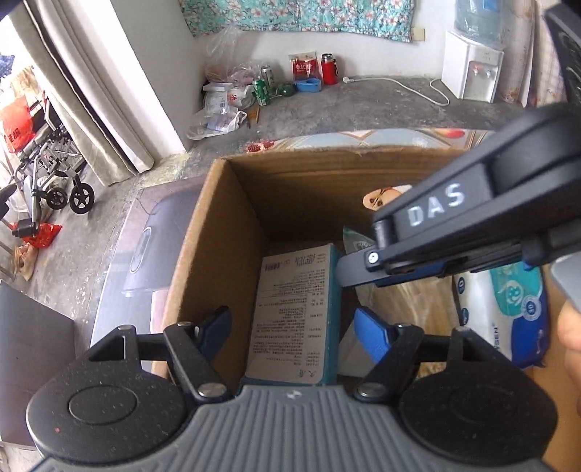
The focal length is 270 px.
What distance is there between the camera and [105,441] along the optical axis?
35mm

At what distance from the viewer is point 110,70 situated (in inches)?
31.01

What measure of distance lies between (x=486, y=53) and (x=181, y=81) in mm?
1622

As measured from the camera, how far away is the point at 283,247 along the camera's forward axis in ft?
0.860

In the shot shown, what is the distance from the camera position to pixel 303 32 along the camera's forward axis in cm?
115.3

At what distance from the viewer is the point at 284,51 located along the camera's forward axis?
1.270m

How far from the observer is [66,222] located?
122.7cm

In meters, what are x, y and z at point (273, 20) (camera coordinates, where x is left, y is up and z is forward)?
(0.110, 1.225, 1.075)

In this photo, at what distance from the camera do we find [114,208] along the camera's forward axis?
3.793 feet

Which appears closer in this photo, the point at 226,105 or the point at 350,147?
the point at 350,147

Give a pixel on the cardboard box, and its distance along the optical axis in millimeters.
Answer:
(203, 254), 165 millimeters

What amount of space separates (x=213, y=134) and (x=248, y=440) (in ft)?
4.646

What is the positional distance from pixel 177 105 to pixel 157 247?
1.080m

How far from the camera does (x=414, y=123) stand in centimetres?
108.9

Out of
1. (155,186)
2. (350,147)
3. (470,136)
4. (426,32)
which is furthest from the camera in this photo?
(426,32)

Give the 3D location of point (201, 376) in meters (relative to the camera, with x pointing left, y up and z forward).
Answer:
(0.025, -0.035, 0.066)

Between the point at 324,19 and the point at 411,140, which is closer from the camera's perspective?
the point at 411,140

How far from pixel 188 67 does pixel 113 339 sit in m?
1.561
